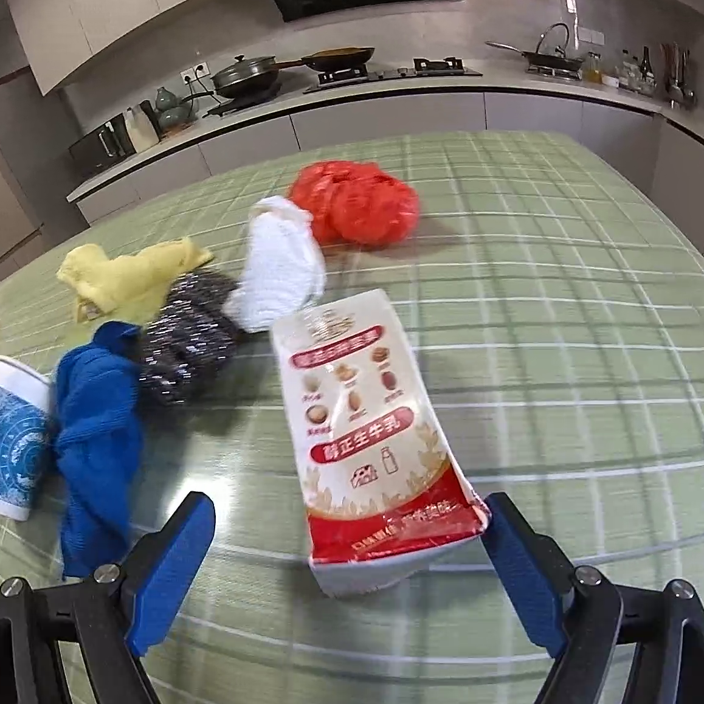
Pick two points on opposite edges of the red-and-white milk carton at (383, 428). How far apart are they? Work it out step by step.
Actual size: about 4.4 cm
Endpoints: (298, 469), (431, 406)
Apparent size = sqrt((431 - 298)^2 + (469 - 406)^2) = 147 px
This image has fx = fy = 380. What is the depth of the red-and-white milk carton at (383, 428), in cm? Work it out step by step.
Depth = focal length * actual size / apparent size = 380 * 4.4 / 147 = 11.4 cm
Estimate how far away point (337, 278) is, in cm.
21.2
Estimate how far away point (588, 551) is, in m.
0.099
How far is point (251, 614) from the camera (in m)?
0.113
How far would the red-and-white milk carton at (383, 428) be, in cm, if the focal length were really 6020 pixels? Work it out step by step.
Depth = focal length * actual size / apparent size = 6020 * 4.4 / 147 = 180.2 cm
